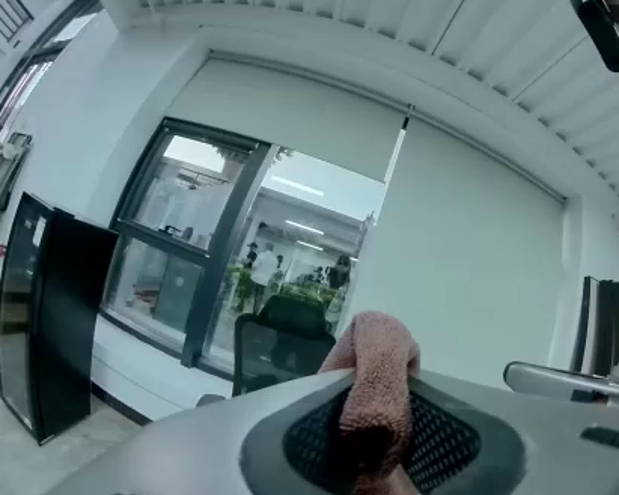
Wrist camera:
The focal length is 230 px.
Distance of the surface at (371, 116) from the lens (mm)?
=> 1525 mm
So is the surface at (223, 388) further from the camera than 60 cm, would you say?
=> yes
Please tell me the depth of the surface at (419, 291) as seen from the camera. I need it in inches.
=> 51.2 in
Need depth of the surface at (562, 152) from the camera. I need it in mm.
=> 1128 mm
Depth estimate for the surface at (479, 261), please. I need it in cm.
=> 129.8 cm
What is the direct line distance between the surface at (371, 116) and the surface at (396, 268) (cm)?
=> 114.0 cm
